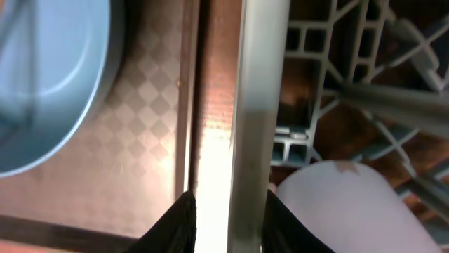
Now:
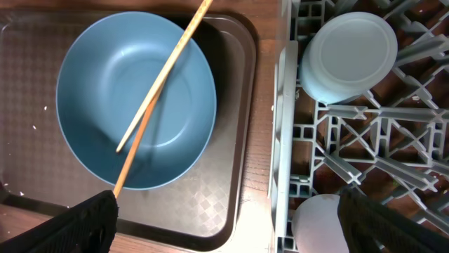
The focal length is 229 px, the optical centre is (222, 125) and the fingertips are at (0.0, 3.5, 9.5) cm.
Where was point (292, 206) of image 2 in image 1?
[272, 177]
